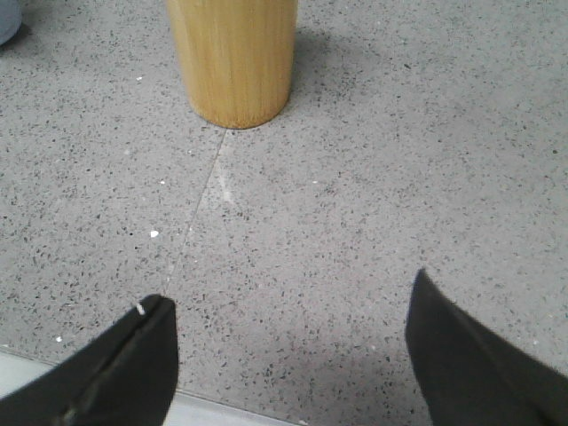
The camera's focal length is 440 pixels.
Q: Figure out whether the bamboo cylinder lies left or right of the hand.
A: Left.
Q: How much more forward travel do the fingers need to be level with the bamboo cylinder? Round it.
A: Approx. 17 cm.
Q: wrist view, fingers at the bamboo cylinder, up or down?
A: Up.
